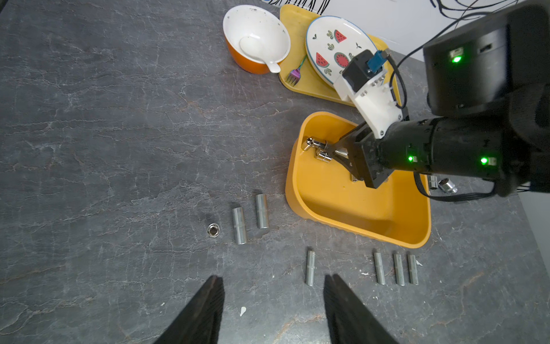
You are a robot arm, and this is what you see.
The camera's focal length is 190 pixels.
claw alignment to the fork	right by 40 mm / up by 75 mm
the fork forward distance from tips along the gripper's pointing direction	364 mm
